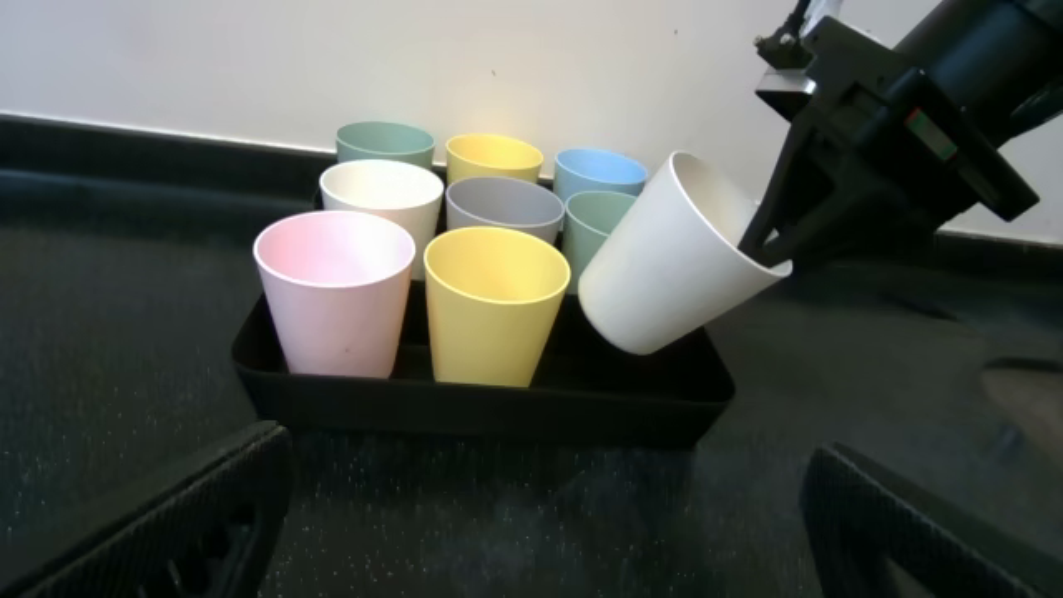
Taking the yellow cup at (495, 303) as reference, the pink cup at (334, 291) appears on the left side in the photo.
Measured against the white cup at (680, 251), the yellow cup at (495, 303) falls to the left in the image.
